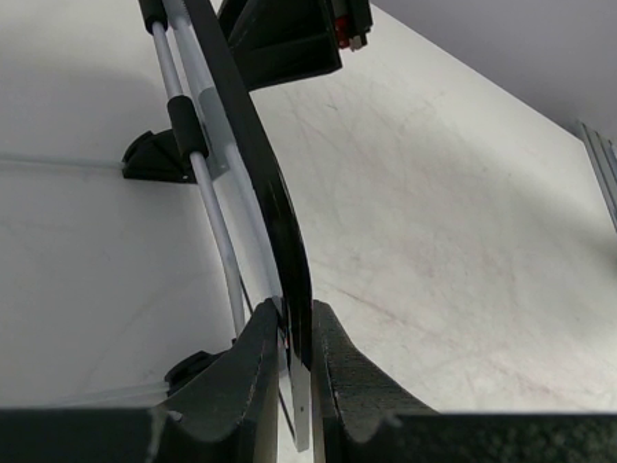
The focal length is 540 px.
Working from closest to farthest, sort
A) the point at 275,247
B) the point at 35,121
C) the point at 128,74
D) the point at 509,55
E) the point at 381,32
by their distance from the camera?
the point at 275,247
the point at 35,121
the point at 128,74
the point at 381,32
the point at 509,55

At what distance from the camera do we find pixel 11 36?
0.371 meters

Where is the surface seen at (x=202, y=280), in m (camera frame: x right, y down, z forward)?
(-0.064, 0.030, 0.327)

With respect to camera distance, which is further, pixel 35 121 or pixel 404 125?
pixel 404 125

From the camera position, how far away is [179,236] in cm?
34.0

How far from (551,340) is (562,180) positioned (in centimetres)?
30.5

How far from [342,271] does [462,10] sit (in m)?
0.557

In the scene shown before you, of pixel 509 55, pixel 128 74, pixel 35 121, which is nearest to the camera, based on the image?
pixel 35 121

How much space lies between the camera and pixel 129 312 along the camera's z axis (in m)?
0.291

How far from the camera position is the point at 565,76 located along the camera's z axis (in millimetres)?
831

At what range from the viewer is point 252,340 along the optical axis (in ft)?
0.360

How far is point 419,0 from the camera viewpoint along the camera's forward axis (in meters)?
0.783

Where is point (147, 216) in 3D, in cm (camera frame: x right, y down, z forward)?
(-10.1, -0.9, 33.7)

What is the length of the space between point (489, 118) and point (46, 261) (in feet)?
1.929

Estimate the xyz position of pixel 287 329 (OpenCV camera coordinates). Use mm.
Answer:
(-5, 23, 124)

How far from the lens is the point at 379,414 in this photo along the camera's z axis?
73 millimetres

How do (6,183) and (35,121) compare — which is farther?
(35,121)

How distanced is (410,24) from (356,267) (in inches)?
20.94

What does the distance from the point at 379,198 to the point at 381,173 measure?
3.5cm

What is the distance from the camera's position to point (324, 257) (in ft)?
1.292

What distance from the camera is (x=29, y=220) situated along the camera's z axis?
294mm

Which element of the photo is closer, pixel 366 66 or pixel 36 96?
pixel 36 96

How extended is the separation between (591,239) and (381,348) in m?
0.405
